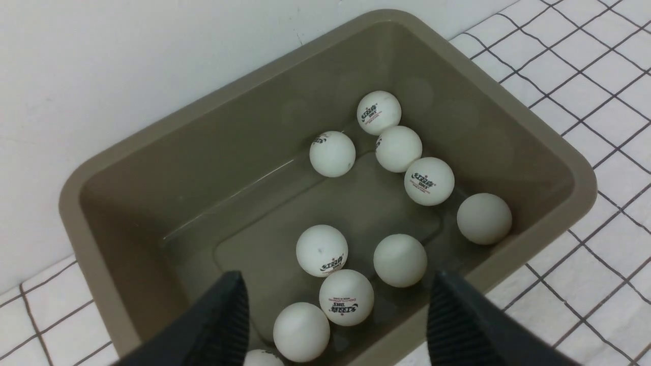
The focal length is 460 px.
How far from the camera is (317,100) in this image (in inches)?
15.20

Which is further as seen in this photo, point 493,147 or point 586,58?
point 586,58

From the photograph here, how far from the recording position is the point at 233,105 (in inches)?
13.28

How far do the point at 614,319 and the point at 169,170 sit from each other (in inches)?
13.41

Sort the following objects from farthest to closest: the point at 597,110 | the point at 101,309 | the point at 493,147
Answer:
the point at 597,110
the point at 493,147
the point at 101,309

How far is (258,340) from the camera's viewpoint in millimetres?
333

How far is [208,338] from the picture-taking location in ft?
0.28

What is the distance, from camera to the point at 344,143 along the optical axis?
37.8 cm

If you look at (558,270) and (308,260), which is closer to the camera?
(308,260)

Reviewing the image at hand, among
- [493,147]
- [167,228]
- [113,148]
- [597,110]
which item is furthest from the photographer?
[597,110]

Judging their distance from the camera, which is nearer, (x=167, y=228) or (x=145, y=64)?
(x=145, y=64)

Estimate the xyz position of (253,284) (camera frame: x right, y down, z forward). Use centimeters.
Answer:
(-5.7, 7.4, 35.5)

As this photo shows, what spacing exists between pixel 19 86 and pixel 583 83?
0.46 metres

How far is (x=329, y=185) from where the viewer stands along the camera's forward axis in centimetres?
39.6

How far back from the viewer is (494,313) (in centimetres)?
9.1

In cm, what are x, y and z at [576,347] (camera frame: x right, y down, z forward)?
(17.5, 11.2, 32.4)

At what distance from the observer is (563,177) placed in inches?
11.66

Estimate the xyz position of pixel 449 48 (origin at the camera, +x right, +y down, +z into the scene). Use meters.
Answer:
(0.093, -0.108, 0.351)

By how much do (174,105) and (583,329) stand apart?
33.6cm

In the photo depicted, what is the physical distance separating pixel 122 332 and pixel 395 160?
228 mm

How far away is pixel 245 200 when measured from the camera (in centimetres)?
39.3

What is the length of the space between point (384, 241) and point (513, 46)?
272 mm
